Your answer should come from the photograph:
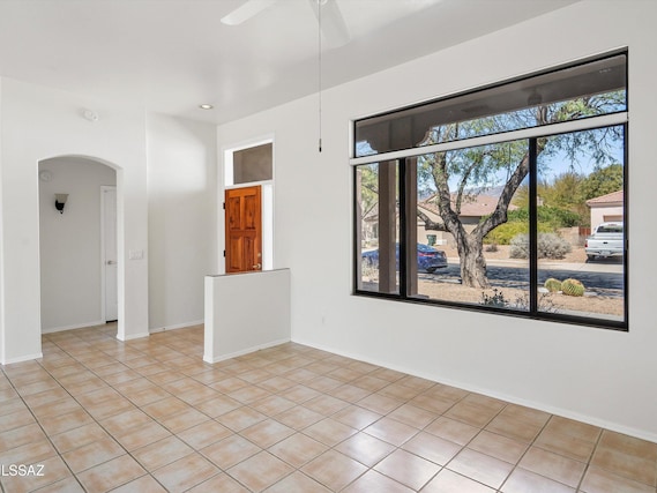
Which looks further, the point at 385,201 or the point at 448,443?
the point at 385,201

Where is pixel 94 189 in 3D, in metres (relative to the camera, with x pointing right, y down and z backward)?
(-3.40, -0.82, -5.80)

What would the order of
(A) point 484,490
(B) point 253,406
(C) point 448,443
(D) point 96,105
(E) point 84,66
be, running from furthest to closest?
(D) point 96,105 > (E) point 84,66 > (B) point 253,406 > (C) point 448,443 > (A) point 484,490

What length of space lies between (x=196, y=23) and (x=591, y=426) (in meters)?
4.18

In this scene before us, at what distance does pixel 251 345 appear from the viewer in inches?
186

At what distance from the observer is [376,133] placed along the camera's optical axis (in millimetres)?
4379

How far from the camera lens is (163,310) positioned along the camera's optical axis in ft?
18.7

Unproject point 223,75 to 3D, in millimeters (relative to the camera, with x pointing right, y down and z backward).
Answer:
(-1095, -1775, -4207)

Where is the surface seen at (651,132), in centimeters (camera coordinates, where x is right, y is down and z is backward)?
(212, -75, -277)

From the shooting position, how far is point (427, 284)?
4015mm

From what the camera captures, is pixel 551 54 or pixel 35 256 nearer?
pixel 551 54

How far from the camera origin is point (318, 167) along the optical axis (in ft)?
15.8

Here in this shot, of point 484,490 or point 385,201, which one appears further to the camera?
point 385,201

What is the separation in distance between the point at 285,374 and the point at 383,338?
1065 millimetres

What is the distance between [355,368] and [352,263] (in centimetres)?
111

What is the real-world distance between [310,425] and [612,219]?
262cm

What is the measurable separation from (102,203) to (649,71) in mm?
6291

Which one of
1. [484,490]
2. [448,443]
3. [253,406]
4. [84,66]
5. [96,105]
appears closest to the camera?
[484,490]

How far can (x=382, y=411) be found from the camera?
321cm

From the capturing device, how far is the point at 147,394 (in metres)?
3.47

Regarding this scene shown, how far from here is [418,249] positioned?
13.5ft

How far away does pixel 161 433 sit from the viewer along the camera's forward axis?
2804mm

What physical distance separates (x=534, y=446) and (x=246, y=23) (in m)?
3.65
